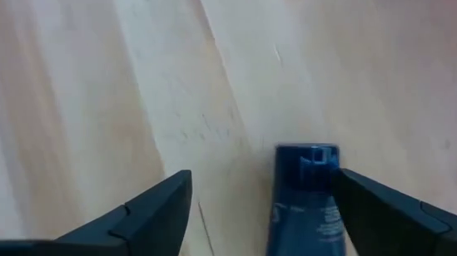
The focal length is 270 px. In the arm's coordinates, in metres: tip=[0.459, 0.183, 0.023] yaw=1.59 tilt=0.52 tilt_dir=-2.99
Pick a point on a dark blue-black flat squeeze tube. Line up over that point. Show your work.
Dark blue-black flat squeeze tube: pixel (302, 214)
Going straight down, the gripper lands at: (269, 185)
Error right in the image ≈ 0.014 m
Error up in the image ≈ -0.011 m
Image right, in the arm's axes = (cos(yaw), sin(yaw)) = (cos(1.59), sin(1.59)) = (-0.019, 1.000)
Image up, in the arm's axes = (-sin(yaw), cos(yaw)) = (-1.000, -0.019)
Move = error right × image right + error up × image up = 0.014 × (-0.019, 1.000) + (-0.011) × (-1.000, -0.019) = (0.011, 0.014) m
Goal = tip + move = (0.459, 0.183) + (0.011, 0.014) = (0.470, 0.197) m
Distance to move = √(0.011² + 0.014²) = 0.018 m
Lined up already (within 0.02 m)? 0.018 < 0.02, so yes
